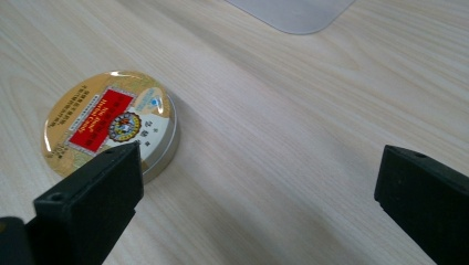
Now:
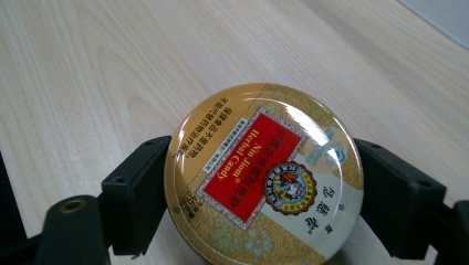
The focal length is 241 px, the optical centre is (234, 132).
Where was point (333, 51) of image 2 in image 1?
[192, 47]
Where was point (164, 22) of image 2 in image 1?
[64, 50]
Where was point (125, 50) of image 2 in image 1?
[33, 75]
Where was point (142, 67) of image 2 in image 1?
[47, 85]
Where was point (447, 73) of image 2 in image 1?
[270, 48]
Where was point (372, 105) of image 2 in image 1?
[219, 78]
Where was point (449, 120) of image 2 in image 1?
[271, 78]
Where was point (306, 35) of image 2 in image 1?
[173, 41]
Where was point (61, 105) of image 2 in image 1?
out of view
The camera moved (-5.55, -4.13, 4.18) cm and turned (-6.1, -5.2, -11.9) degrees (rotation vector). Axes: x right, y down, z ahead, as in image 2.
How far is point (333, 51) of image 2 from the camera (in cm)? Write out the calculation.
Same point in image 1: (192, 47)
Lens distortion: small
With the camera's turn undone = (192, 47) rotated by (6.1, 5.2, 11.9) degrees = (234, 13)
Disparity in x = 234 − 333 = -99 px
Pixels from centre = 234 − 234 = 0 px
Depth = (focal length × move right − pixels from centre × move ahead) / disparity = (241 × (-5.55) − 0 × 4.18) / (-99) = (-1337.55 − 0) / (-99) = -1337.55 / (-99) = 13.5 cm
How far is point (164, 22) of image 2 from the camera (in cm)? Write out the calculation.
Same point in image 1: (64, 50)
Lens distortion: small
With the camera's turn undone = (64, 50) rotated by (6.1, 5.2, 11.9) degrees = (110, -6)
Disparity in x = 110 − 164 = -54 px
Pixels from centre = 110 − 234 = -124 px
Depth = (focal length × move right − pixels from centre × move ahead) / disparity = (241 × (-5.55) − (-124) × 4.18) / (-54) = (-1337.55 − (-518.32)) / (-54) = -819.23 / (-54) = 15.2 cm
